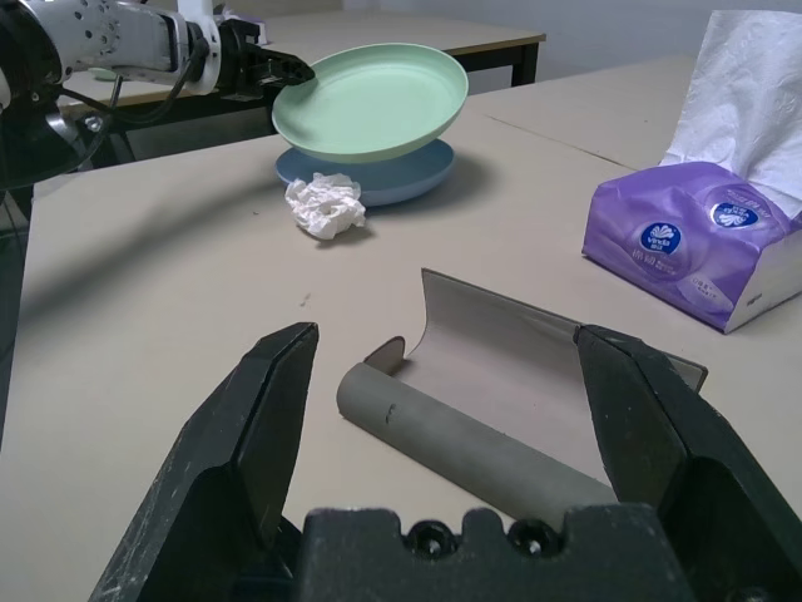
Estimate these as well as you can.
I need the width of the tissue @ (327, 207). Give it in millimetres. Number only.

64

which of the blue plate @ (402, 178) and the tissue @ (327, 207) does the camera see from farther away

blue plate

